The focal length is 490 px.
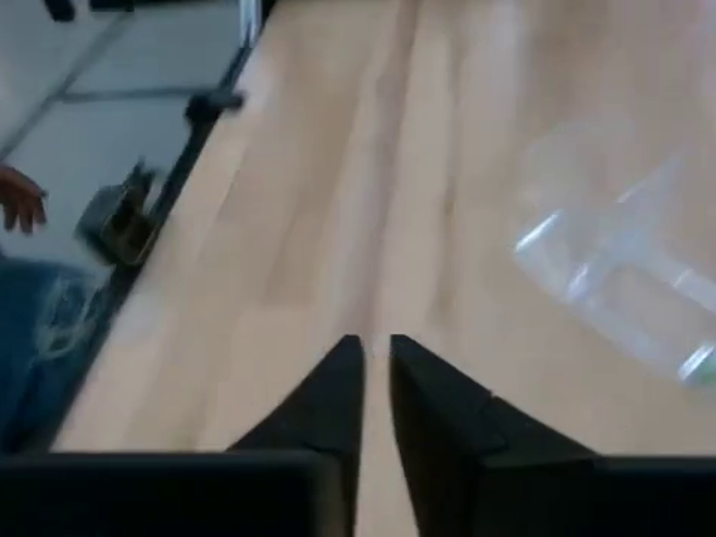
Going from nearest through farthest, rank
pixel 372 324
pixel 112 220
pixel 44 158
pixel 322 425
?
pixel 322 425 < pixel 372 324 < pixel 112 220 < pixel 44 158

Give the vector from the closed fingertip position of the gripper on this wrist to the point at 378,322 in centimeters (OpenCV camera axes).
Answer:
(0.8, 1.5, 19.1)

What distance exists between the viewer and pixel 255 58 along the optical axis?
0.52m

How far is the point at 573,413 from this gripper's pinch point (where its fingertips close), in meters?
0.19

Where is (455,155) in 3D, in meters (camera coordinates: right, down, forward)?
(0.076, -0.088, 0.384)

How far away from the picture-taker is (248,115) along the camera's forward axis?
1.489 feet

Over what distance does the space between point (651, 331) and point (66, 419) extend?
0.35m

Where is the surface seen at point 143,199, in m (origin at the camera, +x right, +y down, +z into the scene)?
(-0.164, -0.053, 0.359)

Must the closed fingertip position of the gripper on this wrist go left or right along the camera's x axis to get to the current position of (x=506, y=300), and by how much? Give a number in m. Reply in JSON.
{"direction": "right", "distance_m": 0.086}

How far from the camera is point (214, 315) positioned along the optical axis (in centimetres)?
31.9

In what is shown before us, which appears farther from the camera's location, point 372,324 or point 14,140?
point 14,140

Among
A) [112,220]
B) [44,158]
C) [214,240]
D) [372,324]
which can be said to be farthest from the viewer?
[44,158]

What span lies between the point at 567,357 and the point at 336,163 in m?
0.23

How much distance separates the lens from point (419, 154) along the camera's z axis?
0.39m

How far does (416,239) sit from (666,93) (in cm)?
24.2

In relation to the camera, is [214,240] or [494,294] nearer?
[494,294]

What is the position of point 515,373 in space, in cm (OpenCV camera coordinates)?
(8.6, 5.8, 27.2)

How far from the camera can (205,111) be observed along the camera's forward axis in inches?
18.31

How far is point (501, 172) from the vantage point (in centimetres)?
36.6

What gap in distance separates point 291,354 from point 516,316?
0.451 feet

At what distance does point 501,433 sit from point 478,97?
1.332ft

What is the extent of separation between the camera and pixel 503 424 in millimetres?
66

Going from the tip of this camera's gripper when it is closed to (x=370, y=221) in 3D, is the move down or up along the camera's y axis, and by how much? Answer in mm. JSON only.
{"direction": "up", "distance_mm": 53}

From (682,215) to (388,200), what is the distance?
0.19m

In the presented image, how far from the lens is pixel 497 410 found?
0.07 meters

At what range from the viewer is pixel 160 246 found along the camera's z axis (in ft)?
1.20

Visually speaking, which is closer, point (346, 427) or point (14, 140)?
point (346, 427)
